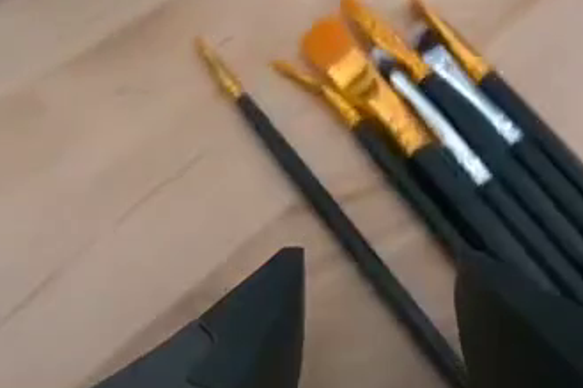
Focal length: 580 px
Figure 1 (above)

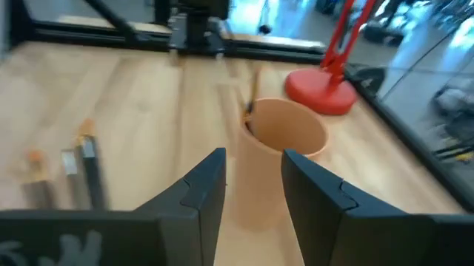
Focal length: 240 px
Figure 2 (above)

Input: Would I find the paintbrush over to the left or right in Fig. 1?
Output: right
